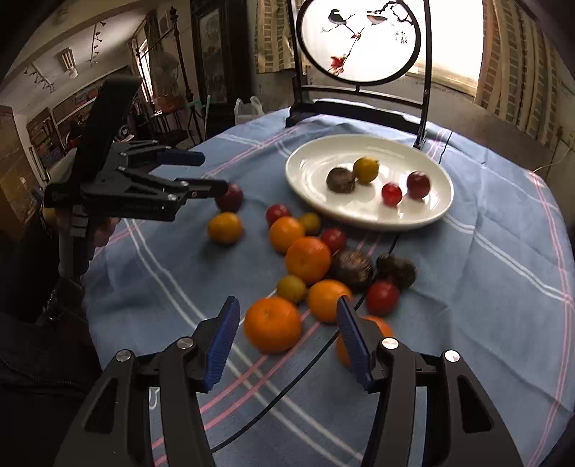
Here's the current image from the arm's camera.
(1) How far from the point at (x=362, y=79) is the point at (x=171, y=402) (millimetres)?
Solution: about 595 millimetres
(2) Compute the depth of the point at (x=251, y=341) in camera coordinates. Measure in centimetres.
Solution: about 15.7 centimetres
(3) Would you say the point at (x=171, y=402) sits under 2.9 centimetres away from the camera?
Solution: no
